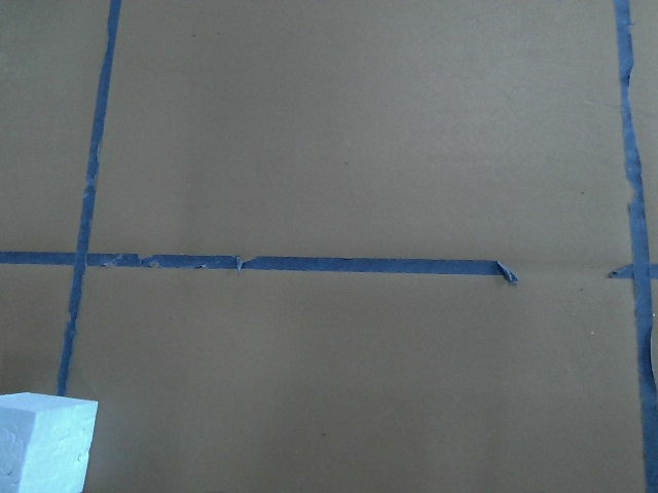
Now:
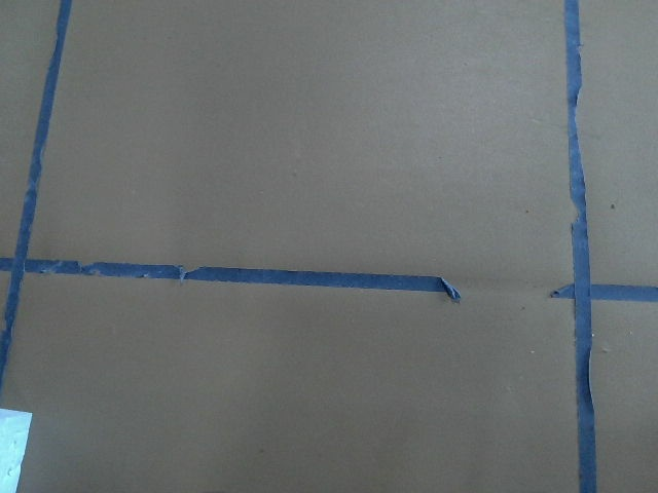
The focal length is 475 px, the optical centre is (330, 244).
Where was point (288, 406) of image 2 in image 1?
[348, 390]
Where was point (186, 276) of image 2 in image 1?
[243, 266]
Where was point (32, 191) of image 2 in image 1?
[90, 187]
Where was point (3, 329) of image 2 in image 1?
[67, 321]
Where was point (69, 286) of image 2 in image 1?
[130, 278]
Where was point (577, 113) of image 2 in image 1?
[630, 93]
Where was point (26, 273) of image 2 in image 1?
[88, 267]
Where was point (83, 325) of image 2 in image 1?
[145, 315]
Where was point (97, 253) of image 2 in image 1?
[155, 245]
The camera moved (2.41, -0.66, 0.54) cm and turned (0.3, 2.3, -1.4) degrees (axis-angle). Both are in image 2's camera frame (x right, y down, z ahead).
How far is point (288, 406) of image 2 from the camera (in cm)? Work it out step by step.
Match in image 1: (348, 390)
Lens distortion: small
Corrected for the turn = (348, 390) rotated by (-0.3, -2.3, 1.4) degrees = (325, 393)
Shift in x = 325 - 288 = 37 px
Pixels from centre = 325 - 330 = -5 px
Depth = (focal length * move right - pixels from centre * move ahead) / shift = (475 * 2.41 - (-5) * 0.54) / 37 = (1144.75 - (-2.7)) / 37 = 1147.45 / 37 = 31.0 cm
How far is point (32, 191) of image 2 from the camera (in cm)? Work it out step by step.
Match in image 1: (90, 187)
Lens distortion: small
Corrected for the turn = (90, 187) rotated by (-0.3, -2.3, 1.4) degrees = (67, 182)
Shift in x = 67 - 32 = 35 px
Pixels from centre = 67 - 330 = -263 px
Depth = (focal length * move right - pixels from centre * move ahead) / shift = (475 * 2.41 - (-263) * 0.54) / 35 = (1144.75 - (-142.02)) / 35 = 1286.77 / 35 = 36.8 cm
